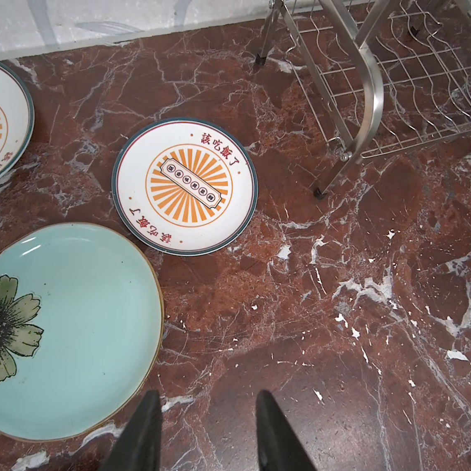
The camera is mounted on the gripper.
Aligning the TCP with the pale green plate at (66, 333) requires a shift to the left.
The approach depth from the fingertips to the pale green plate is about 16.1 cm.
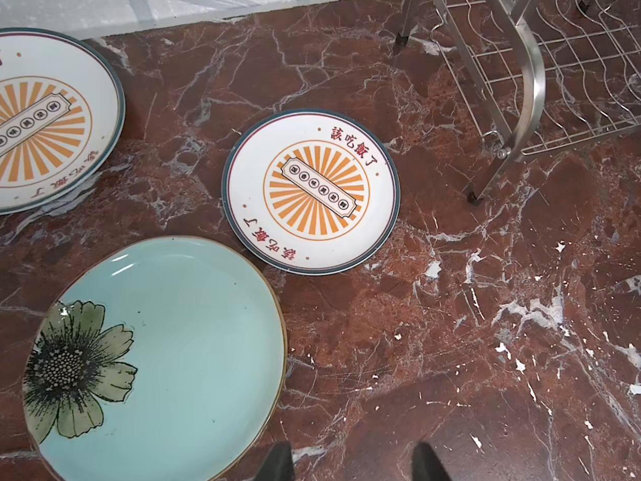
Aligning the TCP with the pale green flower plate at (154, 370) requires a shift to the left.
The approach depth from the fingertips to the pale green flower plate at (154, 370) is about 16.2 cm.
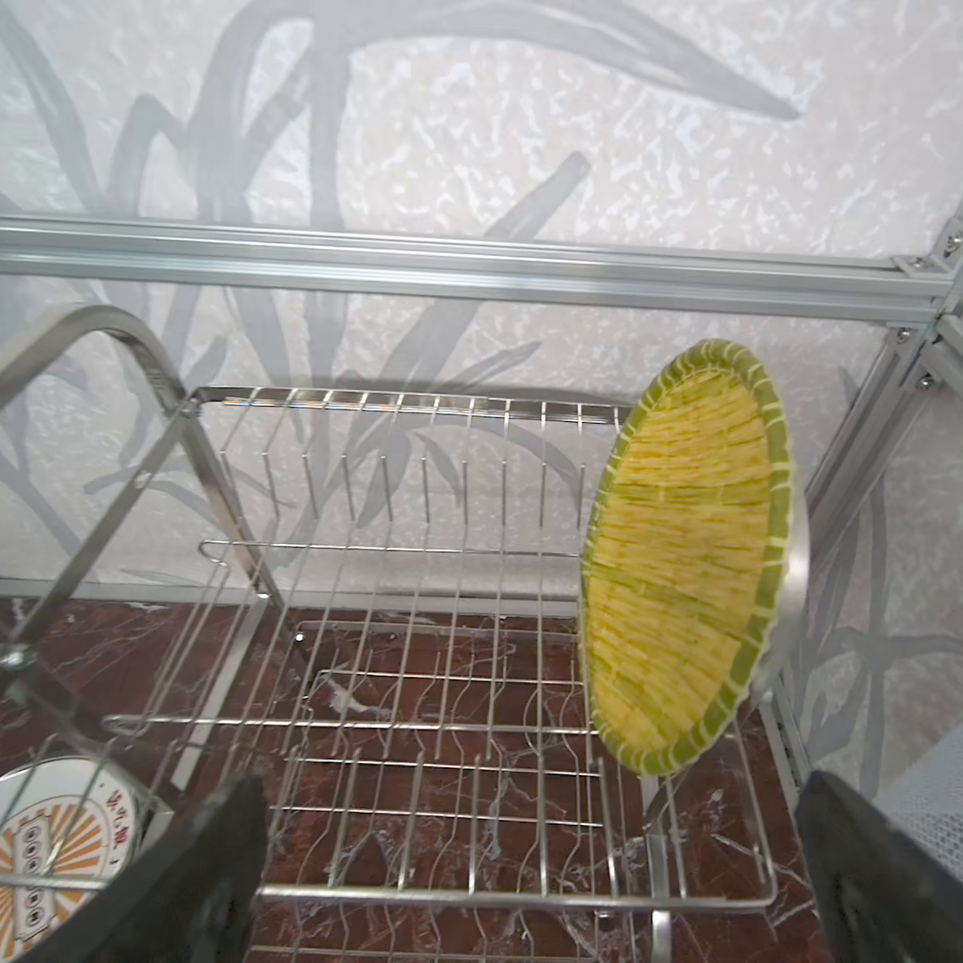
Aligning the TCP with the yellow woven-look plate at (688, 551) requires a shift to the right.
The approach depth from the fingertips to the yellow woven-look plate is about 14.7 cm.
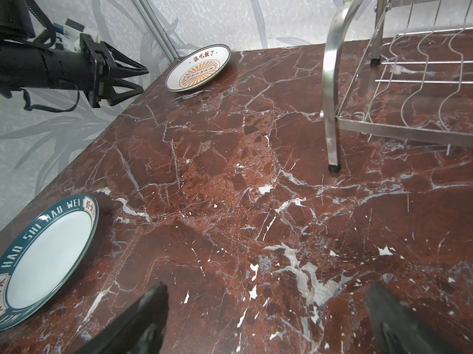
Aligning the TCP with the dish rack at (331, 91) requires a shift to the right.
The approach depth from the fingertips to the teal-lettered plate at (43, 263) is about 17.2 cm.
